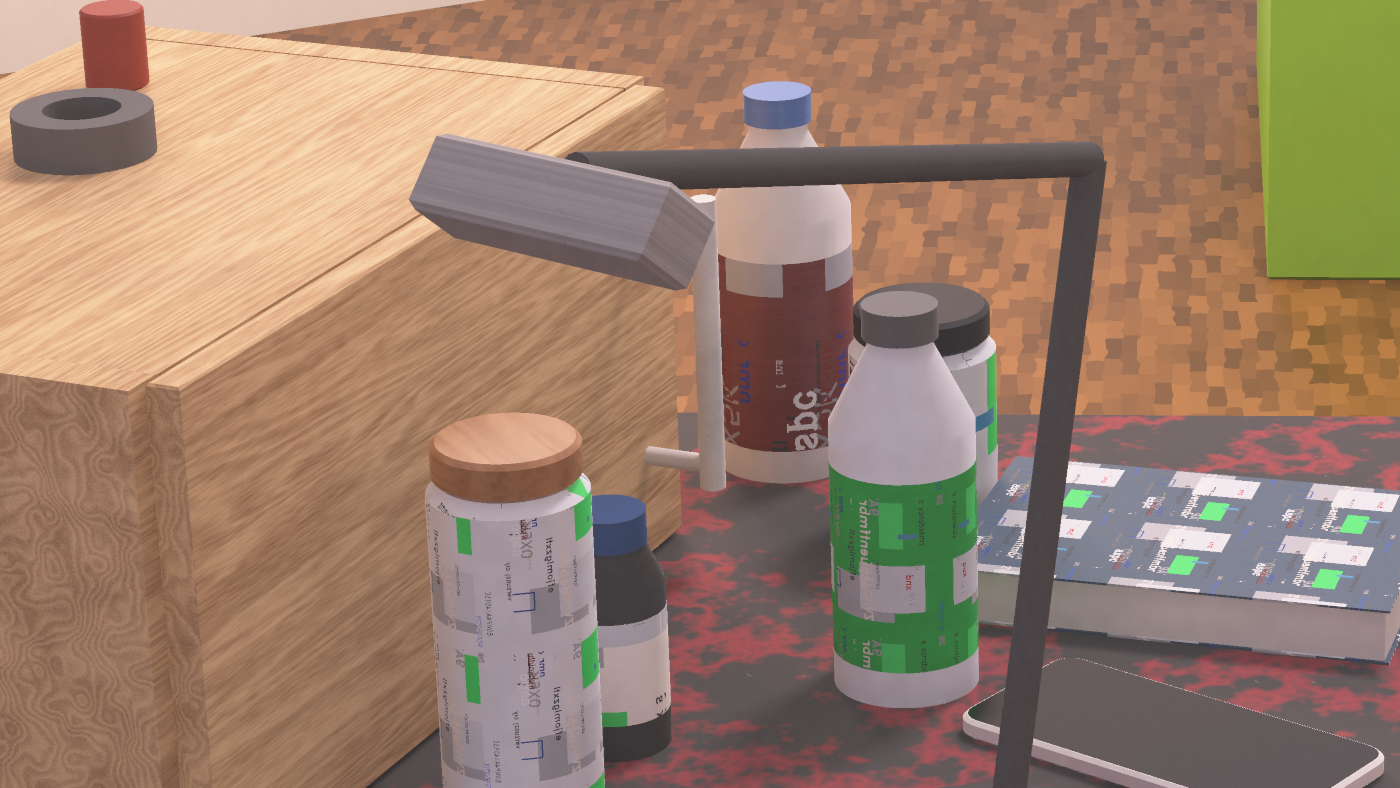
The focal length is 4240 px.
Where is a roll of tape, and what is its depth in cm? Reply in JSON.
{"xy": [83, 131], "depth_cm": 167.8}
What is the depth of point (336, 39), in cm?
496.2
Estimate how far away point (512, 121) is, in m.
1.732
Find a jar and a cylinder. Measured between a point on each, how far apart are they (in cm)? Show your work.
Jar: at (514, 604), depth ≈ 151.9 cm
Cylinder: at (114, 45), depth ≈ 178.2 cm
Gap in the image plane ≈ 28.5 cm
Depth gap = 178.2 − 151.9 = 26.3 cm
Total distance = √(gap in the image plane² + depth gap²) = √(28.5² + 26.3²) = 38.8 cm
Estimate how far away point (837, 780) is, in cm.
160.6
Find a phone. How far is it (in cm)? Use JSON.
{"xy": [1172, 736], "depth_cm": 161.3}
